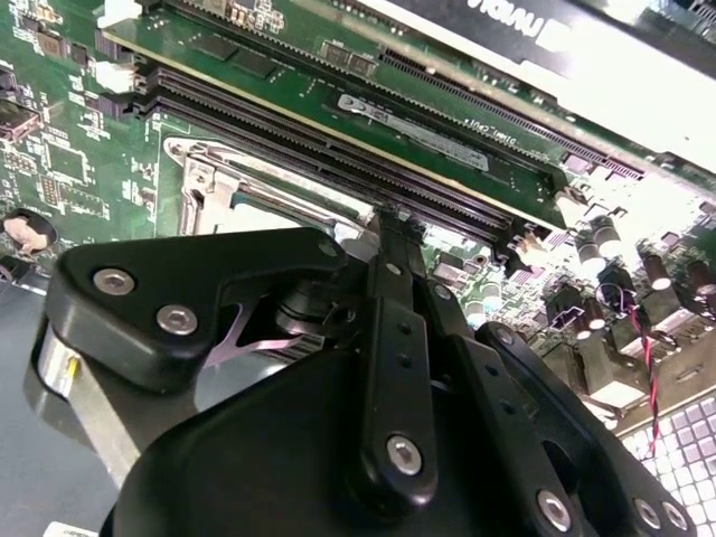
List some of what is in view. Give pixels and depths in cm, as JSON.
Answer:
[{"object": "socket", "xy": [206, 180], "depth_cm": 16.7}, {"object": "green module", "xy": [336, 91], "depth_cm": 13.1}]

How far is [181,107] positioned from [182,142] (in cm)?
1.7

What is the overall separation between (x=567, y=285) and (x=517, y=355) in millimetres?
83

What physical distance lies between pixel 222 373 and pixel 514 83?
220mm

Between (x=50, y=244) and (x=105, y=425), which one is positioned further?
(x=50, y=244)

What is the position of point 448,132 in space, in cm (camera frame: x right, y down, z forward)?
(2.9, -4.2, 13.9)

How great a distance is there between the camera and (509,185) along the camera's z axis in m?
0.130

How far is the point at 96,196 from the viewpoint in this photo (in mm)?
191

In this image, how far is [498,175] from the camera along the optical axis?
131 millimetres

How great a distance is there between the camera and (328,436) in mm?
68

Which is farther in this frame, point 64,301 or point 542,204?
point 542,204

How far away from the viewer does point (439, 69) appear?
6.5 cm

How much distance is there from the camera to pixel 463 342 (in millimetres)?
98

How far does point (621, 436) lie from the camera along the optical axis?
185mm

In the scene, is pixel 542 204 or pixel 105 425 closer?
pixel 105 425

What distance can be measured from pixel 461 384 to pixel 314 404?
32mm

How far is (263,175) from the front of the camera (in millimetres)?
168

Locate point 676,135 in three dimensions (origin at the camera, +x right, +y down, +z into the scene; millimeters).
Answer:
(48, -20, 66)
